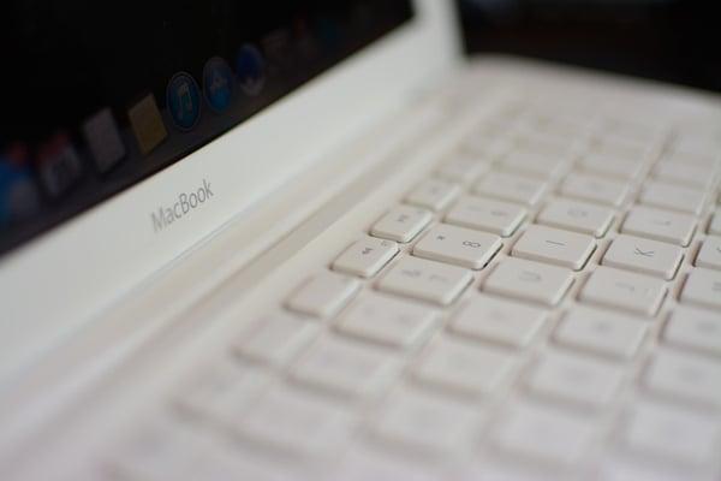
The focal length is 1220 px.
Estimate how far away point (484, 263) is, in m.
0.189
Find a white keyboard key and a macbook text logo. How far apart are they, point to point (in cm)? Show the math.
White keyboard key: pixel (296, 423), depth ≈ 15.8 cm
Macbook text logo: pixel (180, 207), depth ≈ 19.1 cm
Gap across the image ≈ 3.5 cm
Depth gap = 19.1 − 15.8 = 3.3 cm
Total distance = √(gap across the image² + depth gap²) = √(3.5² + 3.3²) = 4.8 cm
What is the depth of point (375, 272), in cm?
18.6
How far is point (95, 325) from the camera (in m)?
0.175
